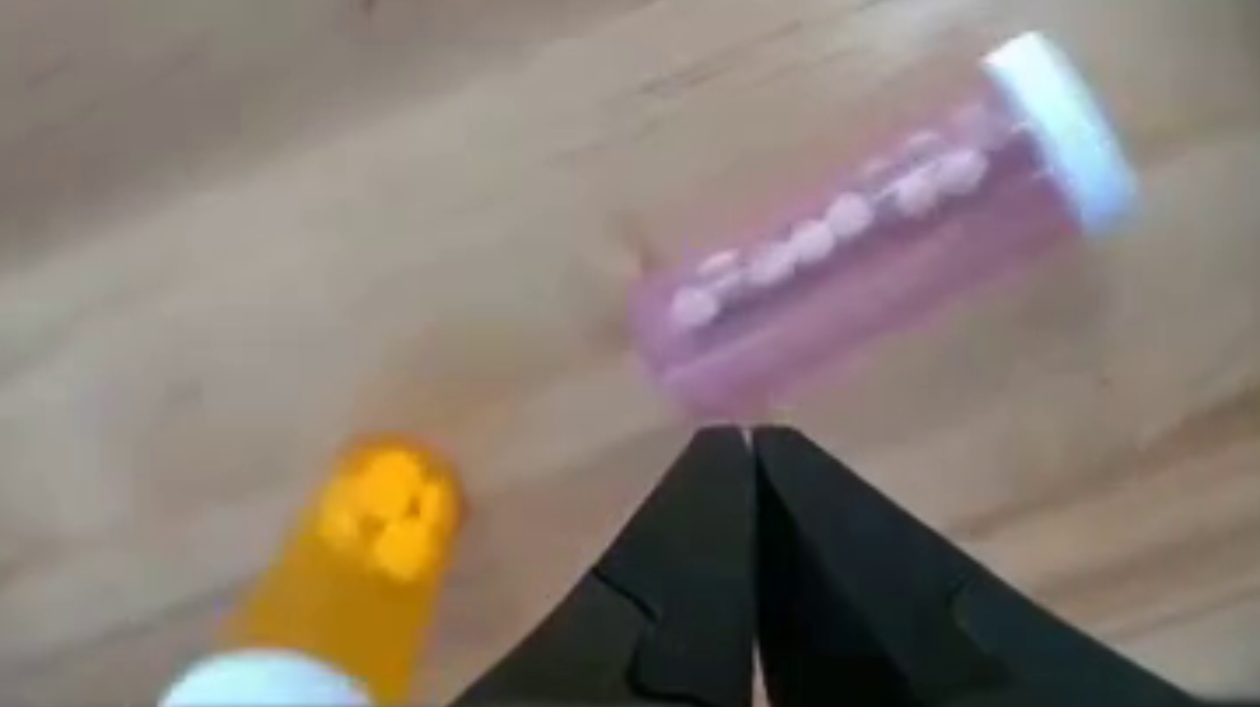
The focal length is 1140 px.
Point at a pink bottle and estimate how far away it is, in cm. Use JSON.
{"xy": [1002, 183], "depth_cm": 15.9}
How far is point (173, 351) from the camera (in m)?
0.174
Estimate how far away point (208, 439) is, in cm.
17.9
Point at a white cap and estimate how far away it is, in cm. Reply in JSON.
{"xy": [1034, 71], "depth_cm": 15.1}
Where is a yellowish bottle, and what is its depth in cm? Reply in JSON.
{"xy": [327, 631], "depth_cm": 13.8}
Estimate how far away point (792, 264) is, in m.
0.166
